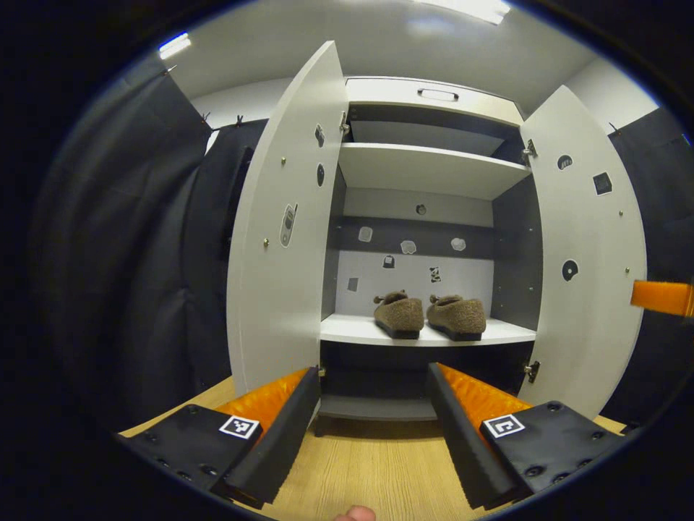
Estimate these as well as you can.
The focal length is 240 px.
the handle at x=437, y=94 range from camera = 42 cm
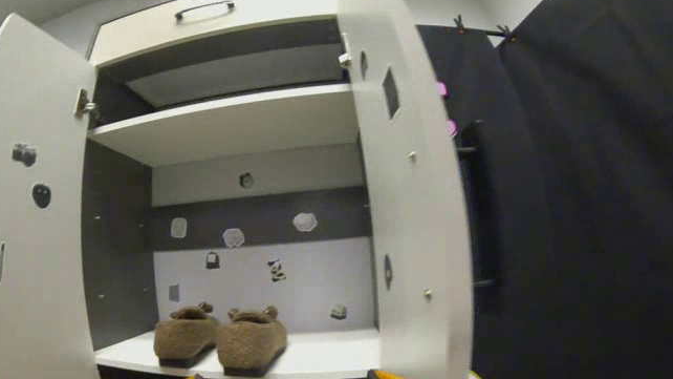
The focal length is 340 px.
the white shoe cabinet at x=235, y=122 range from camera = 57 cm
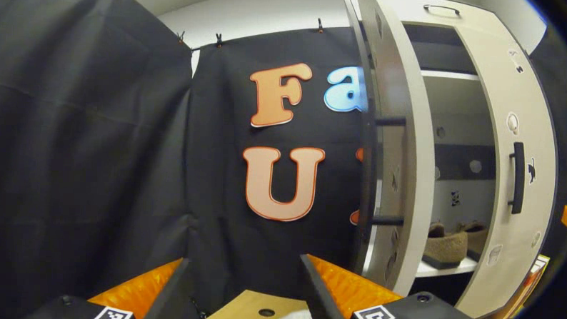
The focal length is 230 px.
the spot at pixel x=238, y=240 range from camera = 93 cm
